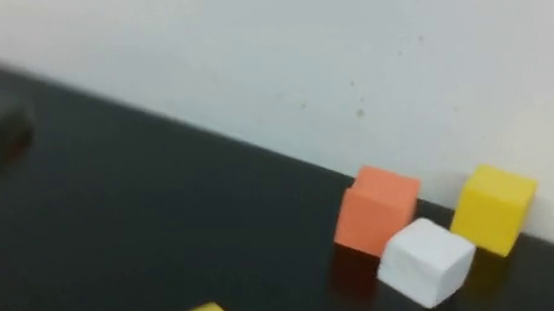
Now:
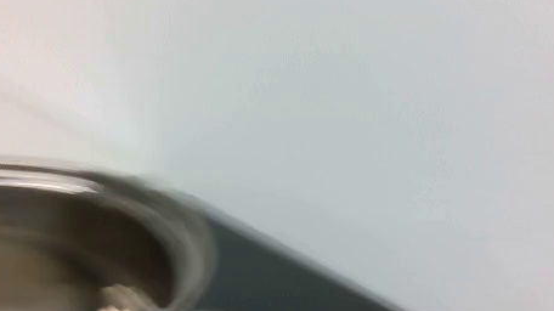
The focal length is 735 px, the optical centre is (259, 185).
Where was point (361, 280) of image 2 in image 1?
[113, 86]
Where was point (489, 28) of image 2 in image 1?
out of view
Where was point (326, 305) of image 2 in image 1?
[80, 113]
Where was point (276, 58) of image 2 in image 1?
out of view
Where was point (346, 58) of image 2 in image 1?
out of view
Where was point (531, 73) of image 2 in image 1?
out of view
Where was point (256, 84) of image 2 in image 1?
out of view
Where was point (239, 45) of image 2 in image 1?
out of view
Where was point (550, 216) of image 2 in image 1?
out of view
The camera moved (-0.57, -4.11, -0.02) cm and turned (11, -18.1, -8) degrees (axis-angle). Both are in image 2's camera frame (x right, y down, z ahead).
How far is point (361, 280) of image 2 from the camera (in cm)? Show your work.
In image 1: (113, 86)
Lens distortion: small
Corrected for the turn = (113, 86) rotated by (-11, 18.1, 8) degrees = (353, 226)
Shift in y = 226 - 280 = -54 px
Pixels from centre = 226 - 185 = 41 px
Depth = (focal length * move down - pixels from centre * move ahead) / shift = (735 * (-4.11) - 41 * (-0.02)) / (-54) = (-3020.85 - (-0.82)) / (-54) = -3020.03 / (-54) = 55.9 cm
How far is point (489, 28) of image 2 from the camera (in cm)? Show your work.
In image 1: out of view, so can't triangulate
Depth by eye ~ 44.8 cm
